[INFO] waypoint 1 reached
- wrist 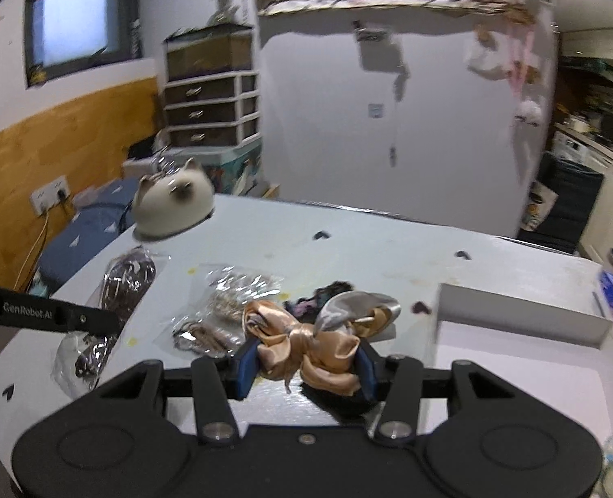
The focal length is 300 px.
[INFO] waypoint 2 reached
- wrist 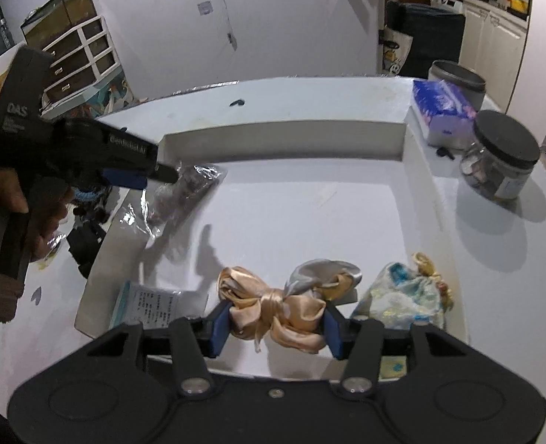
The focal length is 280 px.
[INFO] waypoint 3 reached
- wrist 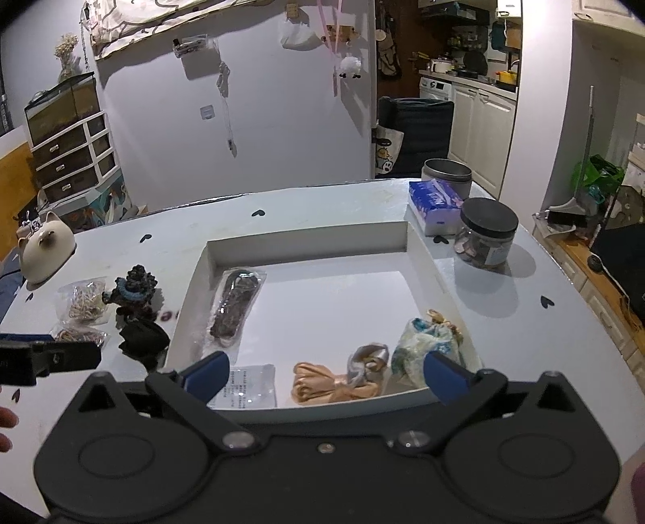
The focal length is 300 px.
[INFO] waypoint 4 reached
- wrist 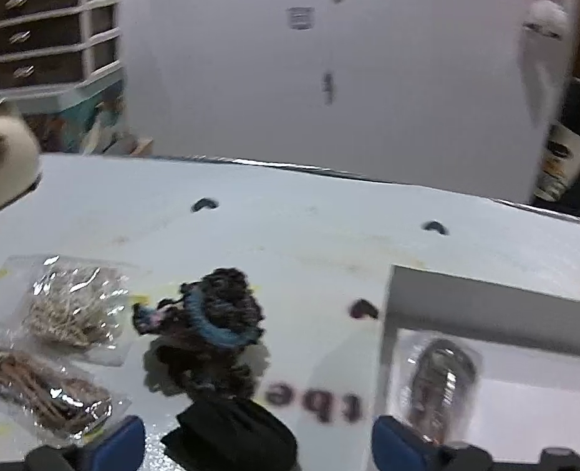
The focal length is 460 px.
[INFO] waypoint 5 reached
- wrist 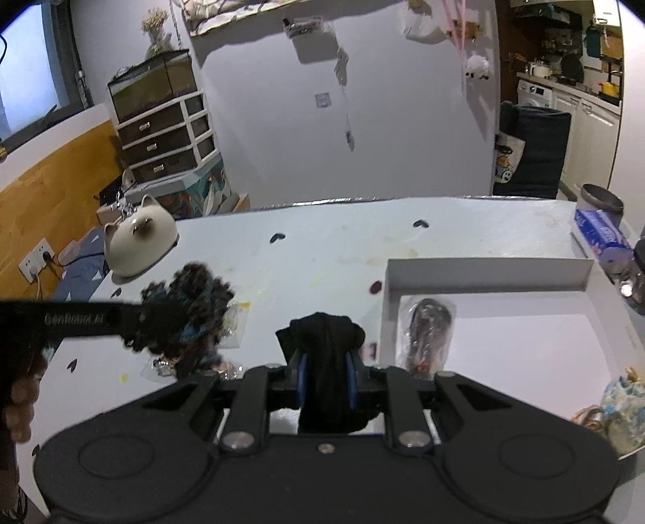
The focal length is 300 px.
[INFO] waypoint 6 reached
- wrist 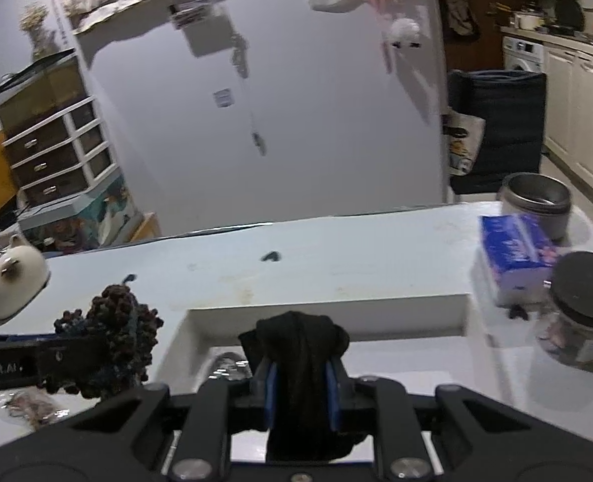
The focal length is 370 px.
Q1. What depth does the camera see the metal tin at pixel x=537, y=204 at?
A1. around 16.8 inches

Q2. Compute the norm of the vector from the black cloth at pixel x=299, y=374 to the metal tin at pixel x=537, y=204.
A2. around 18.2 inches

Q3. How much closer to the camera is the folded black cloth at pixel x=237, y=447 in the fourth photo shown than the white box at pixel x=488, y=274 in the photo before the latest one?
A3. 4.8 inches

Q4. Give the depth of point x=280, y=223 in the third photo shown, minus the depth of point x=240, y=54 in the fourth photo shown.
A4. -22.4 inches

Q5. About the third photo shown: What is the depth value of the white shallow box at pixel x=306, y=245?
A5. around 18.1 inches

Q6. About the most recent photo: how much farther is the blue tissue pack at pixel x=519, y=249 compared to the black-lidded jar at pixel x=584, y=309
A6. around 4.3 inches

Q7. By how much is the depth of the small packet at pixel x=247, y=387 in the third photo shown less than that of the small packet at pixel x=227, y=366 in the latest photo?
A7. 3.2 inches

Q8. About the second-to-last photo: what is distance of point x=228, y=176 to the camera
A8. around 48.9 inches

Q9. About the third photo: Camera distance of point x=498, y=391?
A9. around 2.8 inches

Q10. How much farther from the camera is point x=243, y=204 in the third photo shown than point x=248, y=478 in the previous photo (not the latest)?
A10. 22.9 inches

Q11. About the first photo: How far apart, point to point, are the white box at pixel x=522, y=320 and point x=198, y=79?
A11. around 46.1 inches

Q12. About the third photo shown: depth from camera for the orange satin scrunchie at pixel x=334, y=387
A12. around 11.0 inches

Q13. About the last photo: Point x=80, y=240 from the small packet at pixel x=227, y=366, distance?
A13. around 38.1 inches

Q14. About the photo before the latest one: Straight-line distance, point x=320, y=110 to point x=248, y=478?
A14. around 46.7 inches

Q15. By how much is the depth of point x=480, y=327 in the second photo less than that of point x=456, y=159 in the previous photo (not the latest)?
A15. 34.7 inches

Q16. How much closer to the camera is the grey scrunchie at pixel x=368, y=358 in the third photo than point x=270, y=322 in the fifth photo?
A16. 4.1 inches

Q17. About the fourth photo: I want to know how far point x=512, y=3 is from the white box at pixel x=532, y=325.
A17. around 36.4 inches

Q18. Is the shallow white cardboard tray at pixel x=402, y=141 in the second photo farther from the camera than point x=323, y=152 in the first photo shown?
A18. no

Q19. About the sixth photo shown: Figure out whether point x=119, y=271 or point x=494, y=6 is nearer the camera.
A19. point x=119, y=271

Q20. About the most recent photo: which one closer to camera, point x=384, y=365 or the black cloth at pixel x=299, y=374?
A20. the black cloth at pixel x=299, y=374

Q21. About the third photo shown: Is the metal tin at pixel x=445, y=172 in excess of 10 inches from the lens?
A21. yes

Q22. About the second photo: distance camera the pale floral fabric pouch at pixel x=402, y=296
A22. around 6.6 inches

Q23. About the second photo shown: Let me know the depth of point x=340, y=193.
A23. around 11.7 inches

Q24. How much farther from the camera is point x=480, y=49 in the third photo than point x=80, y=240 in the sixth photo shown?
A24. 34.3 inches

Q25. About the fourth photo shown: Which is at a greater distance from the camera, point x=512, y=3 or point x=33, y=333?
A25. point x=512, y=3

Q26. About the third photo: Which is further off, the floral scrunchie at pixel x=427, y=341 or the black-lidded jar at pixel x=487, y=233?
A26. the black-lidded jar

